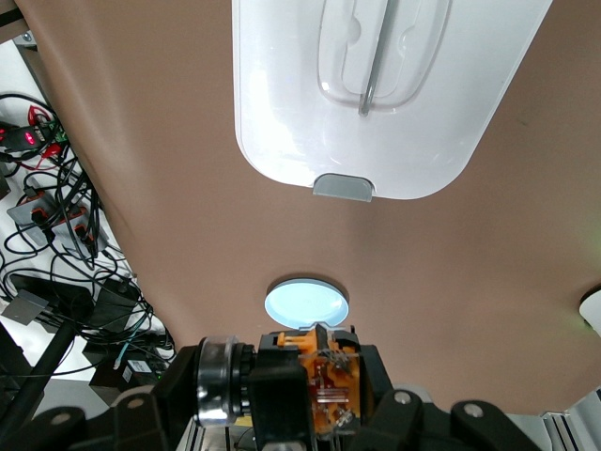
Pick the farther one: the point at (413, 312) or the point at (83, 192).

The point at (413, 312).

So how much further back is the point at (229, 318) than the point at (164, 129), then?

35cm.

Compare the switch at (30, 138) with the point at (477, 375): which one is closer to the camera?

The switch at (30, 138).

